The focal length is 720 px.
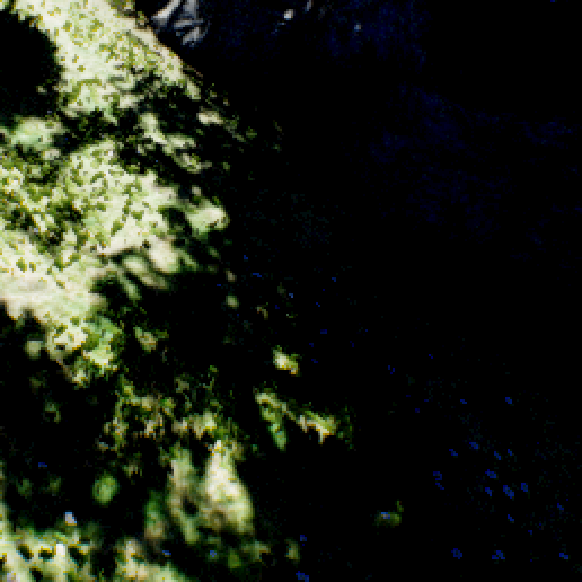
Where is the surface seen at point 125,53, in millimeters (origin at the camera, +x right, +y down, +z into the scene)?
(-2494, -3598, 10285)

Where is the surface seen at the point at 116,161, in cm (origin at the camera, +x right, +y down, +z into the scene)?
(-197, -145, 781)

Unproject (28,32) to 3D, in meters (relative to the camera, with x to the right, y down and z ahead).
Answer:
(-3.65, -3.59, 9.20)

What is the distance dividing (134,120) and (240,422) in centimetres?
460

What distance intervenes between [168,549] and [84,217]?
3256mm

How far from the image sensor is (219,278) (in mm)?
7210

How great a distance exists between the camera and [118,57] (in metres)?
10.1

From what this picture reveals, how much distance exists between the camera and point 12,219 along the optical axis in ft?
20.3

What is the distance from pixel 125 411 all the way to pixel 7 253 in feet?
5.78

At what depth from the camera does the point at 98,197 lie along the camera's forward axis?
717cm

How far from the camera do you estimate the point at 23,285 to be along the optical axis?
18.7 feet

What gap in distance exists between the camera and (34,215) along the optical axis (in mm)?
6444

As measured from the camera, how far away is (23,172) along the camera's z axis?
678cm

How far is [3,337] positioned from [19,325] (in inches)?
7.4

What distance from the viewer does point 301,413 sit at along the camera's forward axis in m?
6.34

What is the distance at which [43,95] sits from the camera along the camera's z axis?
8.21 metres

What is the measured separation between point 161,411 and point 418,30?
27.7 feet

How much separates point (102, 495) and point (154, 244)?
9.52ft
